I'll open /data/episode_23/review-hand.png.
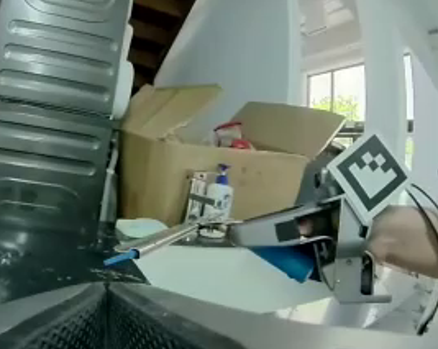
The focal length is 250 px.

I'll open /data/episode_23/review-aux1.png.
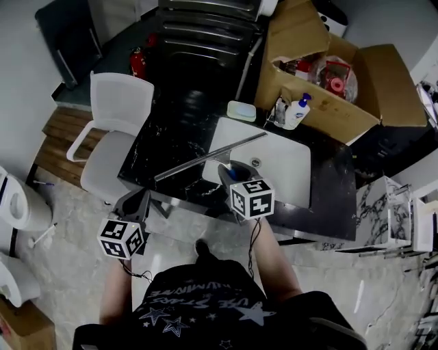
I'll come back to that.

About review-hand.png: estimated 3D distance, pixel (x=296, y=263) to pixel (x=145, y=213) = 22.4 inches.
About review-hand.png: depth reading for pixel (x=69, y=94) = 28.4 inches.
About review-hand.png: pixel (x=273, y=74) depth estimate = 54.6 inches.
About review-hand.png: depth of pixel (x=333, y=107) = 181.0 inches.
